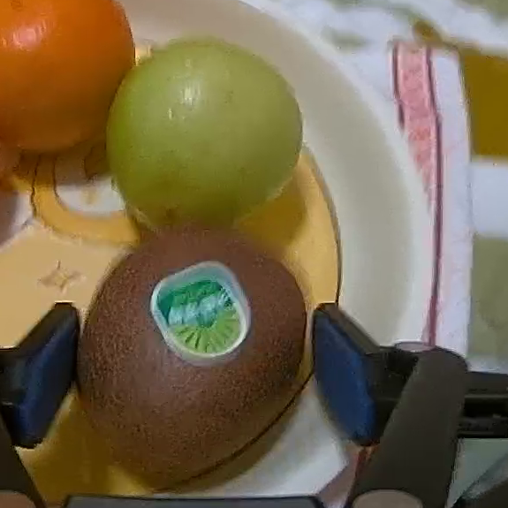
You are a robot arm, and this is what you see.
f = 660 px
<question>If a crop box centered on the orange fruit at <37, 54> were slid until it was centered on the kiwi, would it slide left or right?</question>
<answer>Right</answer>
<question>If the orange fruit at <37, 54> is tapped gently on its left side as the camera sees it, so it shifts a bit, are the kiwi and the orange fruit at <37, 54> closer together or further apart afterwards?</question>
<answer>Closer together</answer>
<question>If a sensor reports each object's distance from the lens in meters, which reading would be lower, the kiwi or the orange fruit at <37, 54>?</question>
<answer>The kiwi</answer>
